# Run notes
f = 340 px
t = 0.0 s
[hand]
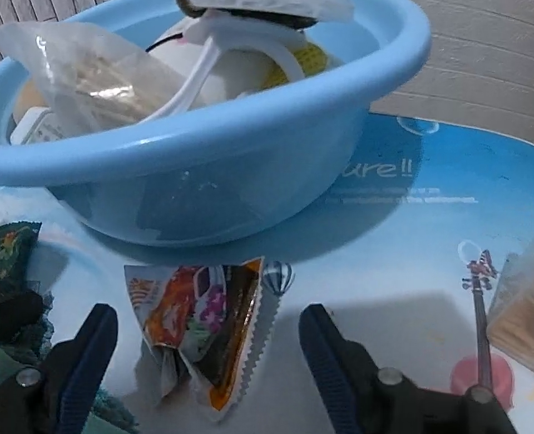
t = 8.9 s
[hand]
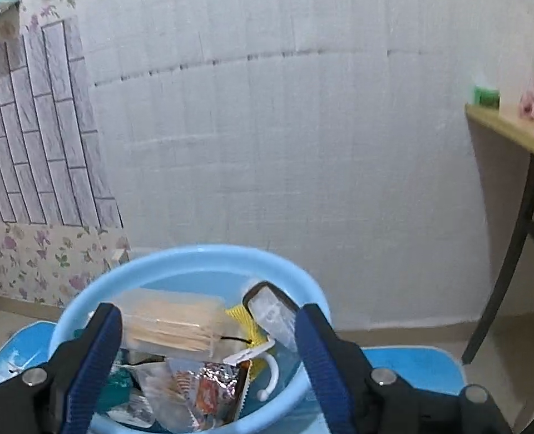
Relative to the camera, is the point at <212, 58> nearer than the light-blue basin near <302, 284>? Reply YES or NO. NO.
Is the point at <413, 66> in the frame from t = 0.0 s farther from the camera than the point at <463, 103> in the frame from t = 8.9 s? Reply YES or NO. NO.
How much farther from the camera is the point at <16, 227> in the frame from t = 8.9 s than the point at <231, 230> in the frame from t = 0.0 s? 0.788 meters.
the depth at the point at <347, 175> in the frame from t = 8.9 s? 0.771 meters.
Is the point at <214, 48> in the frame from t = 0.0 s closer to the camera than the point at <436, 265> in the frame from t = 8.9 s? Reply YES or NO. YES.
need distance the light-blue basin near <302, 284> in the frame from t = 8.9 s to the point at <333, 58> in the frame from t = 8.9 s 0.524 meters.
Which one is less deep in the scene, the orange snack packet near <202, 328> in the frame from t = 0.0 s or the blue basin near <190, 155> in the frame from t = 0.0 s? The blue basin.
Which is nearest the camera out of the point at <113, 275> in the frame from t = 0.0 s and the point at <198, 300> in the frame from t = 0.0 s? The point at <198, 300> in the frame from t = 0.0 s.
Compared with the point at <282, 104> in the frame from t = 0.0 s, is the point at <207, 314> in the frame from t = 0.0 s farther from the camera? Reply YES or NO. YES.
